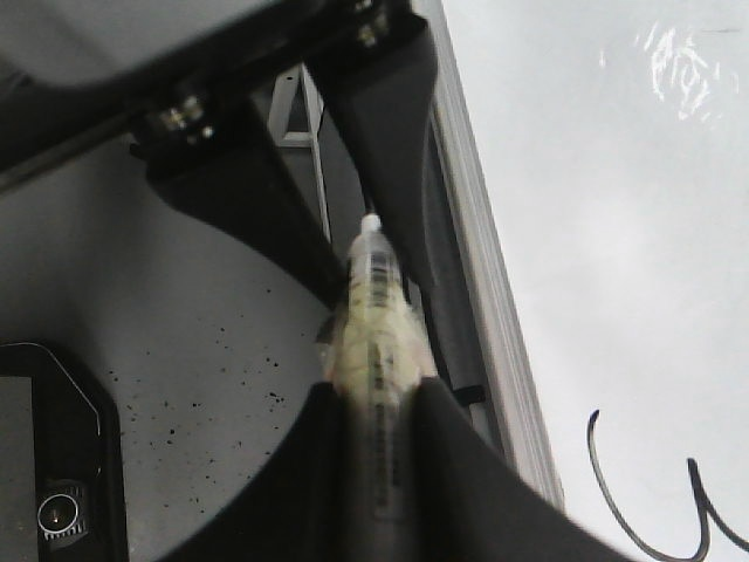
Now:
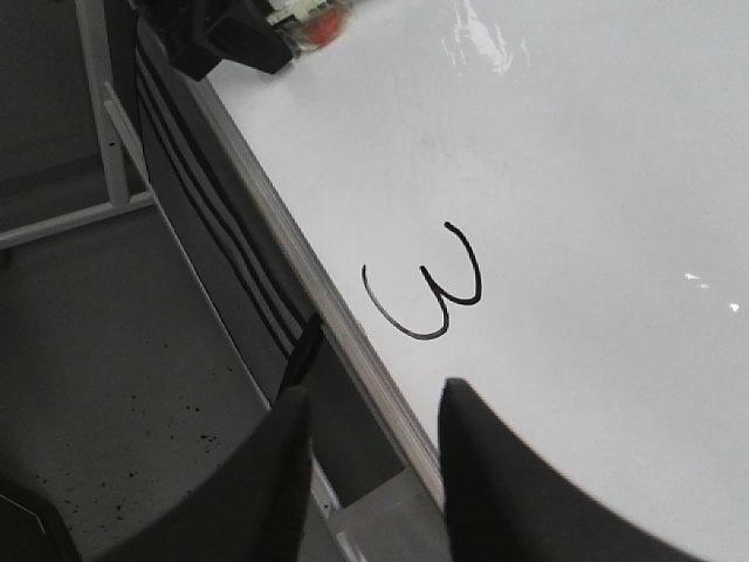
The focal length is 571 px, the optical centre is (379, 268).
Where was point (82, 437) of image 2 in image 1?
[163, 350]
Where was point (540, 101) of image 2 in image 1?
out of view
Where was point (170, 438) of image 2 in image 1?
[241, 383]
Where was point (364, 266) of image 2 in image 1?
[596, 412]
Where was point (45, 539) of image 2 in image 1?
[97, 441]
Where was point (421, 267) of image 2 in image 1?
[690, 460]
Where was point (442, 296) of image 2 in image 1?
[709, 517]
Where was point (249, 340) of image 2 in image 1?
hidden
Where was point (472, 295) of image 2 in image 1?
out of view
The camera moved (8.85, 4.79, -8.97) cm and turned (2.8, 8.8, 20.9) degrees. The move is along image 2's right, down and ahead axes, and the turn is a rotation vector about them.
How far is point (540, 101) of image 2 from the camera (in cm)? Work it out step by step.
Same point in image 1: out of view, so can't triangulate
Depth by eye ≈ 30.8 cm
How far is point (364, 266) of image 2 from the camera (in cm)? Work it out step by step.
Same point in image 1: (596, 412)
Lens distortion: small
Corrected for the turn = (596, 412) rotated by (-2.8, -8.8, -20.9) degrees = (544, 365)
Shift in x = 544 - 364 = 180 px
Pixels from centre = 544 - 379 = 165 px
Depth = (focal length × move right - pixels from centre × move ahead) / shift = (571 × 8.85 - 165 × (-8.97)) / 180 = (5053.35 - (-1480.05)) / 180 = 6533.4 / 180 = 36.3 cm
